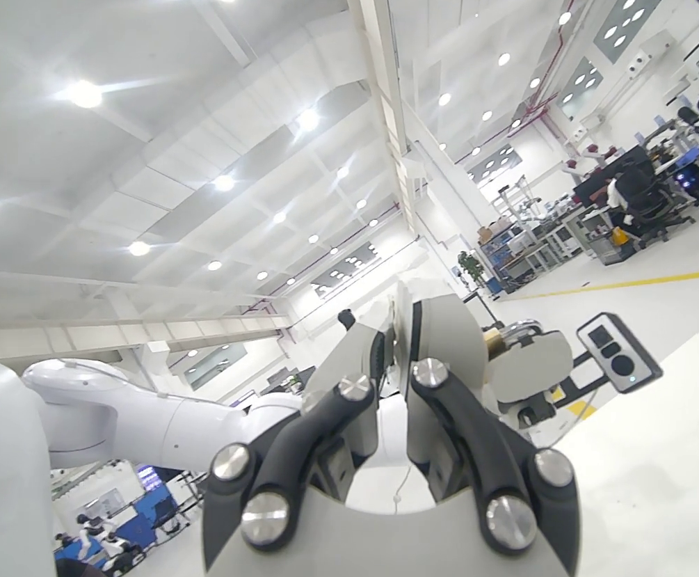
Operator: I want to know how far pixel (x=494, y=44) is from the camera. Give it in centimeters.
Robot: 416
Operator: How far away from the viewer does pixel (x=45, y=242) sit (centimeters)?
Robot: 326
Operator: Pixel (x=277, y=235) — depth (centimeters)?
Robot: 563
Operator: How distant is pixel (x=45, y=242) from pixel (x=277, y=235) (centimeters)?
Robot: 302
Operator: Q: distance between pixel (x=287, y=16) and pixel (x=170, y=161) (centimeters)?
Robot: 162
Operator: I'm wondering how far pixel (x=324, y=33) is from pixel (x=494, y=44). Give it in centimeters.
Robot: 278
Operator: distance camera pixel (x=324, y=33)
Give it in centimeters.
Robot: 280
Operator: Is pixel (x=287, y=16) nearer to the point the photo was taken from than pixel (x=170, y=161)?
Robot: yes
